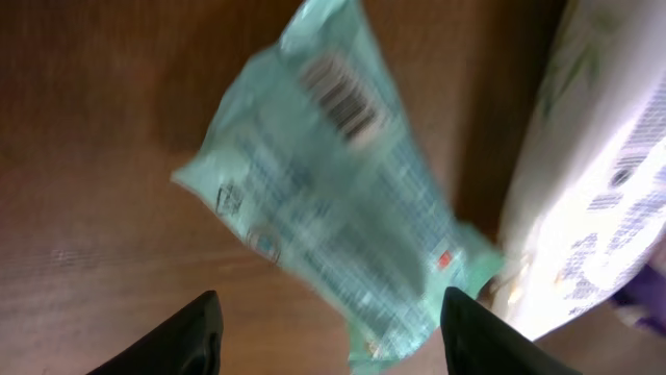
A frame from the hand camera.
camera-to-point at (614,69) distance: 10.2 cm
camera proximity the point at (421,106) vs the point at (463,299): The point at (463,299)
measured distance the point at (147,159) to the point at (639,86): 16.5 cm
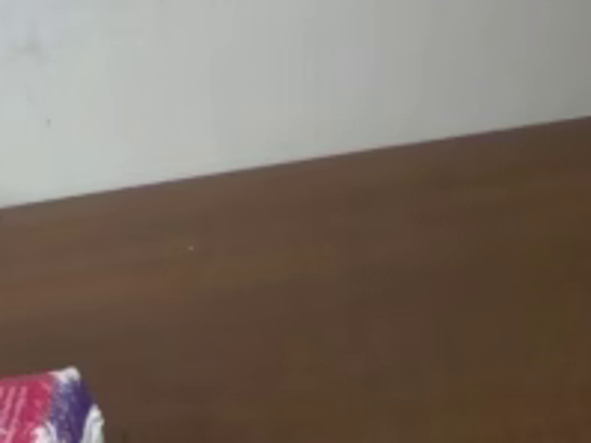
camera-to-point at (438,236) distance: 52.2 cm
camera proximity the point at (271,364) vs the point at (212,144): The point at (271,364)
measured distance the point at (212,144) to the point at (488,387): 28.0 cm
